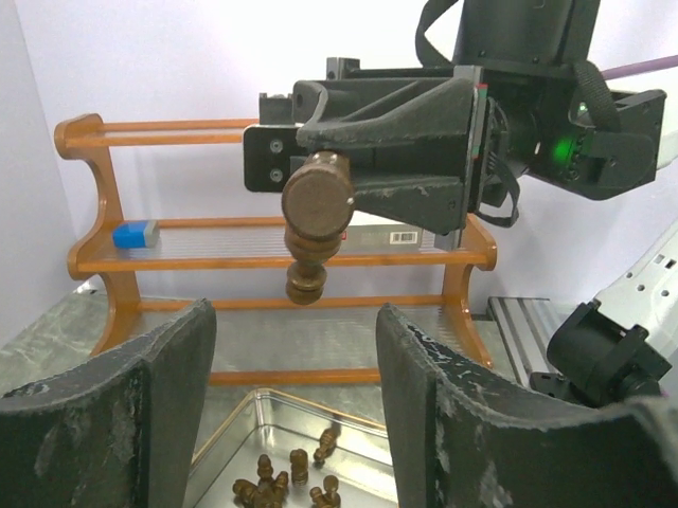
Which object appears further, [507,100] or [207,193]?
[207,193]

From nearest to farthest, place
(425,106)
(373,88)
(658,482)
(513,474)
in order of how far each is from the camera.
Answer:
(658,482) < (513,474) < (425,106) < (373,88)

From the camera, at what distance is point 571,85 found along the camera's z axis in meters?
0.265

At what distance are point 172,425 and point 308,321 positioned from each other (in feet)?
1.927

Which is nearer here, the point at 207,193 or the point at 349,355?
the point at 349,355

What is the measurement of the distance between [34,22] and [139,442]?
2.532ft

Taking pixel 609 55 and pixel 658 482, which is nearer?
pixel 658 482

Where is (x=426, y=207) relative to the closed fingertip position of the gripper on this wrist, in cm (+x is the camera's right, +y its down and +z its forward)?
(4.8, -3.6, 3.1)

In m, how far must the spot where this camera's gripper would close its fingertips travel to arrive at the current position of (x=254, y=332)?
0.527

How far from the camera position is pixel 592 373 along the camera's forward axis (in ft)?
1.346

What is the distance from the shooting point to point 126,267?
517 mm

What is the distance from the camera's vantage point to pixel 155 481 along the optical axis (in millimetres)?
87

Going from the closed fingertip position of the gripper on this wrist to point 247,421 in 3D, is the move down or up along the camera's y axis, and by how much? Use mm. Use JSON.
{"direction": "down", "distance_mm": 160}

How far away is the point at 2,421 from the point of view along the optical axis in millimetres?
44

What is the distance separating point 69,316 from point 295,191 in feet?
2.387

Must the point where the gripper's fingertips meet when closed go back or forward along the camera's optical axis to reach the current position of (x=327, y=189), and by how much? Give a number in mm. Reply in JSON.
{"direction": "back", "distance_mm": 41}

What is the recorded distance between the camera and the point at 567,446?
4.3 cm

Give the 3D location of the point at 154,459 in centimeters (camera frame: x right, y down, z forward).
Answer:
(-3.6, 4.0, 8.7)

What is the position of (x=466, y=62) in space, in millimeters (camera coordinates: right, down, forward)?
(72, -108, 262)

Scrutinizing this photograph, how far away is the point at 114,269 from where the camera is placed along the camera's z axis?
0.515 meters

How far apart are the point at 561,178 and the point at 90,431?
0.952ft

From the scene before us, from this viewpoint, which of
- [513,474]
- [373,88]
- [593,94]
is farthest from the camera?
[593,94]

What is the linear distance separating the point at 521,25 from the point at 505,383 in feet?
0.733

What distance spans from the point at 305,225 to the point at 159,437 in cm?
5.5

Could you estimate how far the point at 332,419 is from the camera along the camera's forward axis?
1.531ft

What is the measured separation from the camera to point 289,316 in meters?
0.692

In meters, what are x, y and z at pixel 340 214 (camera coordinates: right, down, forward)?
(0.000, -0.009, 0.110)
